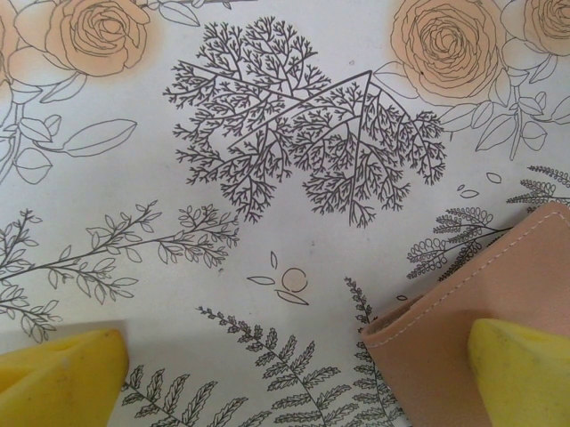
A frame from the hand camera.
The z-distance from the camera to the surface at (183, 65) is 10.0 centimeters.
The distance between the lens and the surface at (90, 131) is 9.6 centimeters.
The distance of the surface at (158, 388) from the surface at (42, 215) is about 5.7 centimeters.
